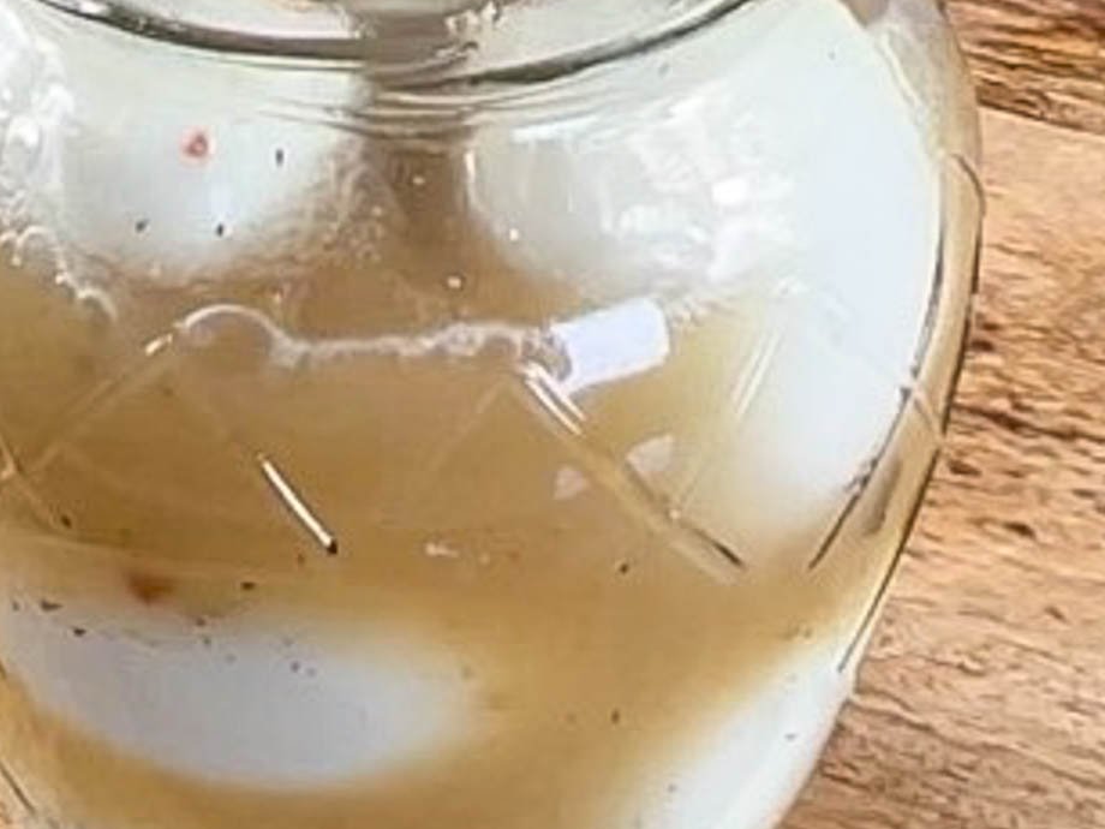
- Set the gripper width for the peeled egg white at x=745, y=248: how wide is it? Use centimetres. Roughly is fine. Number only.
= 4
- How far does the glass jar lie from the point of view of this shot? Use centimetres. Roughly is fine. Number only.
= 55
